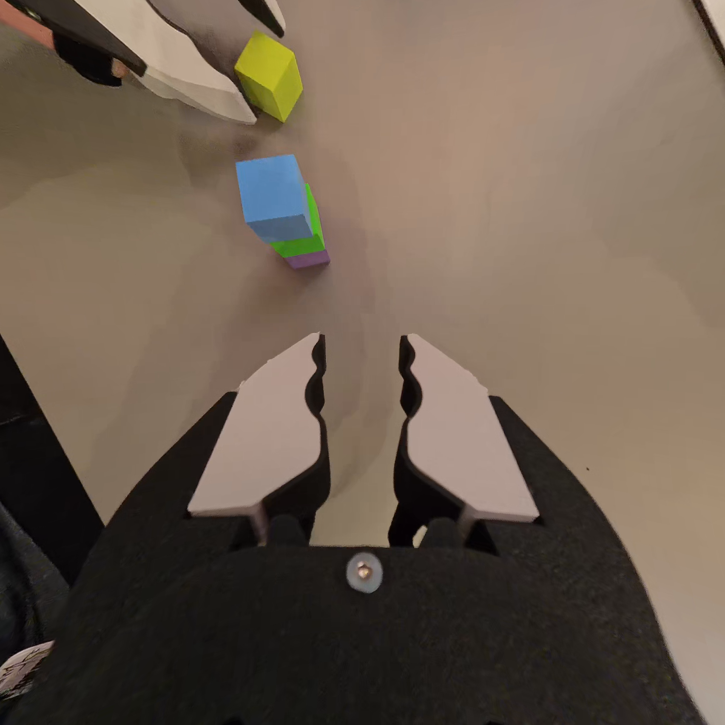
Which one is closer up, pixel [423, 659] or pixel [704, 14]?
pixel [423, 659]
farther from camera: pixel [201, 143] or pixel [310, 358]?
It's pixel [201, 143].
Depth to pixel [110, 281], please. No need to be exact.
That's 8 inches.
